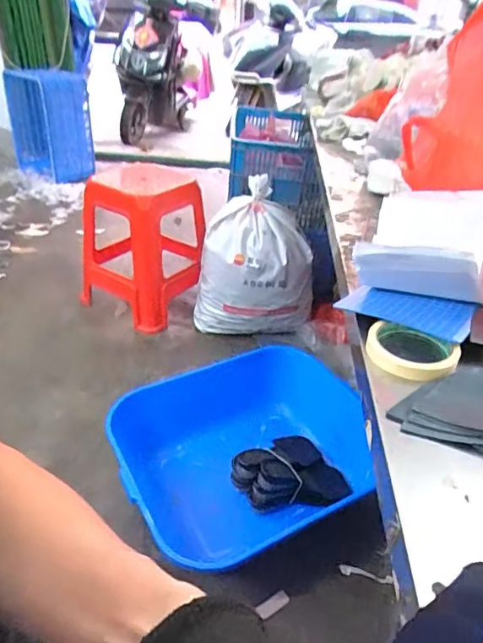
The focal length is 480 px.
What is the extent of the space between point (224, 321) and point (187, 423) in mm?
452

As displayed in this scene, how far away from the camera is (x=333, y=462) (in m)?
1.270

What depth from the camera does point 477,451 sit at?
0.405 meters

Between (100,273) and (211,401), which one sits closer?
(211,401)

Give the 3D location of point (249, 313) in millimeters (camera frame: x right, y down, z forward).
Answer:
(27, -27, 1634)

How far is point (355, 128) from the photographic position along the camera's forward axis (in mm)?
1291

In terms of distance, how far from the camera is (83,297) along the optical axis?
1854mm

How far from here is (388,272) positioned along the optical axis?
0.556 metres

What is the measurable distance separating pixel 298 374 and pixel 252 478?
35.1 centimetres

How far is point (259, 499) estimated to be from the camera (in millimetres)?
1111

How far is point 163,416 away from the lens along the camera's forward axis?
1318 mm

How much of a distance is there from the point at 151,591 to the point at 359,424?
3.586 ft

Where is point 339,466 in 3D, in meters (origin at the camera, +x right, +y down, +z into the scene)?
(0.258, 0.380, 1.260)

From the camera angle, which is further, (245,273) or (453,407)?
(245,273)

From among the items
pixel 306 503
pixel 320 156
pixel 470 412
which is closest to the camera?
pixel 470 412

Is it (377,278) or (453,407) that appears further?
(377,278)

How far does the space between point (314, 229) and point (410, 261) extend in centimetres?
126.7

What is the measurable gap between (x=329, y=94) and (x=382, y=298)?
131.3cm

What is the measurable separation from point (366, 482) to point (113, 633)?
3.568 feet

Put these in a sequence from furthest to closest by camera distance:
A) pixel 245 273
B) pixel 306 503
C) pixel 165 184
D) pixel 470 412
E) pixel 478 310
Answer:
pixel 165 184 → pixel 245 273 → pixel 306 503 → pixel 478 310 → pixel 470 412

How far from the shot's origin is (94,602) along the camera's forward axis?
0.804ft

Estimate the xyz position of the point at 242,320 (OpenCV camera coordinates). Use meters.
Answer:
(0.004, -0.004, 1.656)

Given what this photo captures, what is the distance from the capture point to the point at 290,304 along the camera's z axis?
5.279 feet
